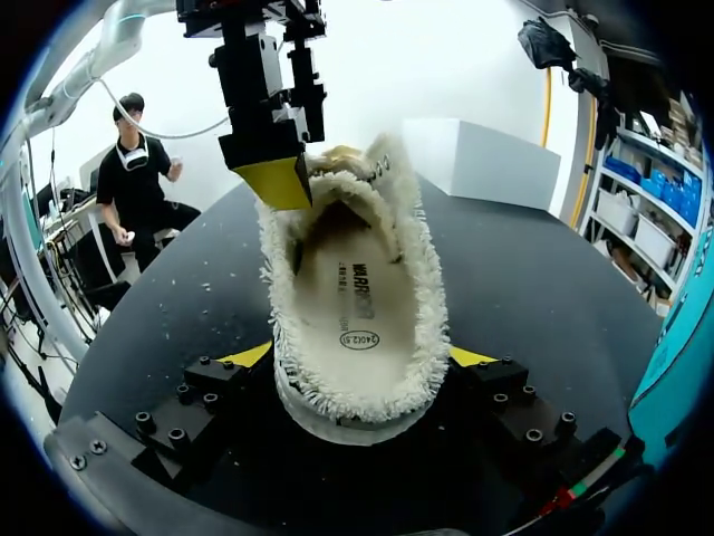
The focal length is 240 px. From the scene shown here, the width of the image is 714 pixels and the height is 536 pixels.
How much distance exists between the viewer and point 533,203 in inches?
15.85

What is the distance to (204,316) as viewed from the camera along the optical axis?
0.436ft

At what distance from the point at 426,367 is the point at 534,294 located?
0.527ft

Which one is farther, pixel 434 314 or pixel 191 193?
pixel 191 193

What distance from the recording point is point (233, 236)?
0.23m

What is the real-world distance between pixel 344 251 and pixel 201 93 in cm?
169.5

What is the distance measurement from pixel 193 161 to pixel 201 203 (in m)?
0.33

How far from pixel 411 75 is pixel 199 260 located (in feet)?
5.17

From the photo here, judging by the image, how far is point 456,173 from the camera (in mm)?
367

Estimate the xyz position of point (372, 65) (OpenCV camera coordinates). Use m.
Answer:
(0.085, -1.227, 1.058)

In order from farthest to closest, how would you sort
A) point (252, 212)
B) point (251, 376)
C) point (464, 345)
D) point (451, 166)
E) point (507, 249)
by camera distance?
point (451, 166) → point (252, 212) → point (507, 249) → point (464, 345) → point (251, 376)

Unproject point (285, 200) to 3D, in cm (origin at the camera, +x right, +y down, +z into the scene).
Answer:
(-3.1, -2.8, 9.6)

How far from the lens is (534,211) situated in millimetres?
387

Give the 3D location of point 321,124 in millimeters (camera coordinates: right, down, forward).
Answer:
(-28, -107, 155)

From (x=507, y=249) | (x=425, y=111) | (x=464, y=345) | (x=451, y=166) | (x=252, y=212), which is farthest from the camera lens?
(x=425, y=111)

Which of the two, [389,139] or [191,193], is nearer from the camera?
[389,139]

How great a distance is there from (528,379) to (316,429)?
12.0cm

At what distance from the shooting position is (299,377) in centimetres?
7.5

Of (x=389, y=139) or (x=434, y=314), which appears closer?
(x=434, y=314)

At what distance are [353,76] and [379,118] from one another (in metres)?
0.33

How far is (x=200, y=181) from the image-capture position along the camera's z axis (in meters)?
1.30

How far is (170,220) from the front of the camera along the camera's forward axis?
1031mm

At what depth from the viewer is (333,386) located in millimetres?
75
